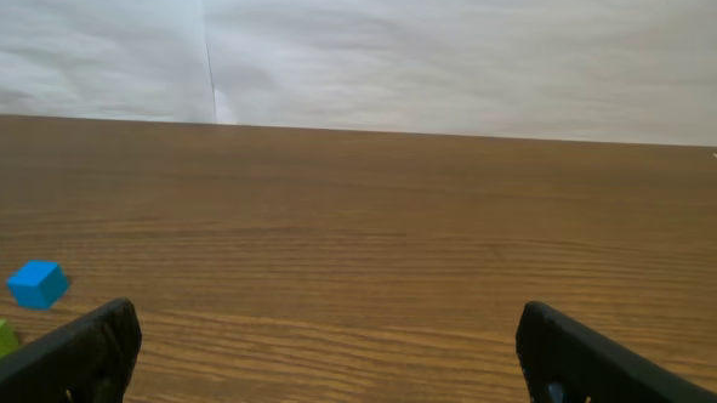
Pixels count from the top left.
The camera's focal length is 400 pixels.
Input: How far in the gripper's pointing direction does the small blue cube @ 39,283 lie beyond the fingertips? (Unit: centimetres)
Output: 15.8
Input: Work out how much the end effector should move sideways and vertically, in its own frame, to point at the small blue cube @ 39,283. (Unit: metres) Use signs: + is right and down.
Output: (-0.227, 0.137)
